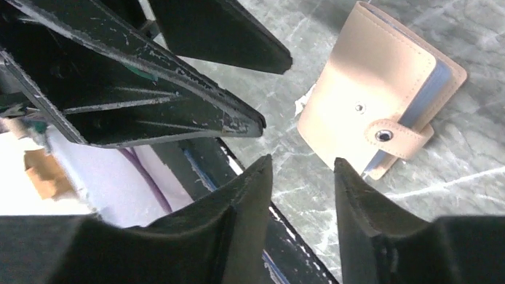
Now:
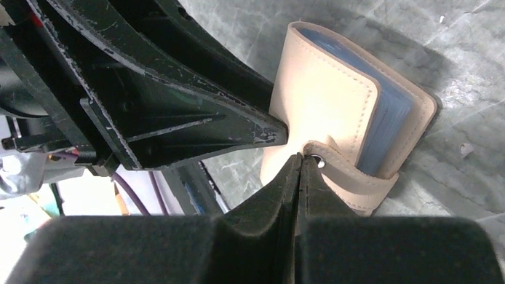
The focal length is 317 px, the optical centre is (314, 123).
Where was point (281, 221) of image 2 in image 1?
on the gripper
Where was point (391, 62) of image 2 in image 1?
[463, 46]
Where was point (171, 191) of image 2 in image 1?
[160, 159]
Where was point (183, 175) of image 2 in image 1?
[181, 142]
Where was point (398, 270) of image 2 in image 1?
on the gripper
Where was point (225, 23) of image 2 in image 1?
out of view
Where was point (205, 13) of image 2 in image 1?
out of view
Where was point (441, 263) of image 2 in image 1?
on the gripper
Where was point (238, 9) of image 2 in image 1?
out of view
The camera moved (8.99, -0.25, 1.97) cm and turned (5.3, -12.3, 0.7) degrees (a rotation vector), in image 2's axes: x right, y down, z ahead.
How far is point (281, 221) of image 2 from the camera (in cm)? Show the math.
Match in image 1: it moves with the camera, so can't triangulate
Depth ≈ 7.6 cm
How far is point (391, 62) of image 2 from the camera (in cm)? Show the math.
Match in image 1: (463, 46)
Lens distortion: small
With the camera's turn undone = (463, 46) rotated by (-5.3, 12.3, -0.7) degrees = (552, 66)
Shift in x = 552 - 391 = 161 px
Pixels from centre = 552 - 314 = 238 px
Depth = (focal length · move right - pixels from centre · move ahead) / shift = (317 · 8.99 - 238 · 1.97) / 161 = (2849.83 - 468.86) / 161 = 2380.97 / 161 = 14.8 cm
